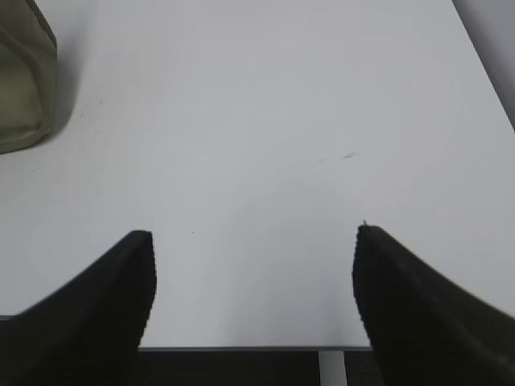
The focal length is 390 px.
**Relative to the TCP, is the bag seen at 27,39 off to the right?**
Nope

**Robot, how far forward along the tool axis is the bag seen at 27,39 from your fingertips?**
That'd be 27.1 centimeters.

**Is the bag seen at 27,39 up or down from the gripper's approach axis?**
It's up in the gripper's frame.

